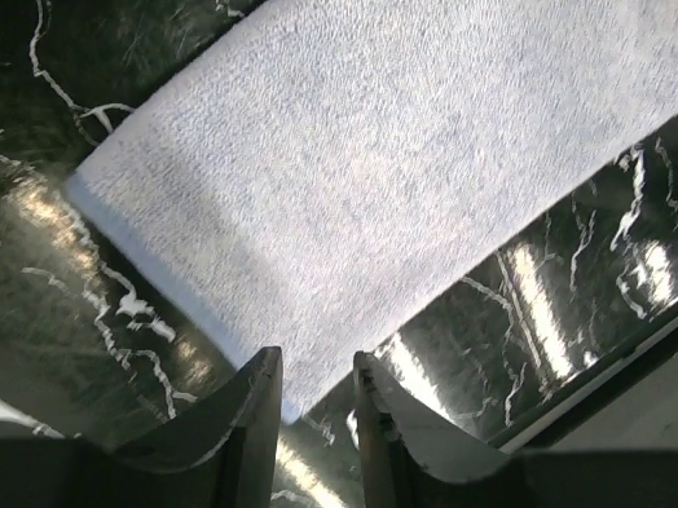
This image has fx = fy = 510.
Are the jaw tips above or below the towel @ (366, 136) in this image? below
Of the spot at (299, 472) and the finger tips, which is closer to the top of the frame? the finger tips
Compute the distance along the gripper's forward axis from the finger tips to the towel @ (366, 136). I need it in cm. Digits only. 8.1
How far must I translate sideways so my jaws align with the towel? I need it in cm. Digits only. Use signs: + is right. +1.7
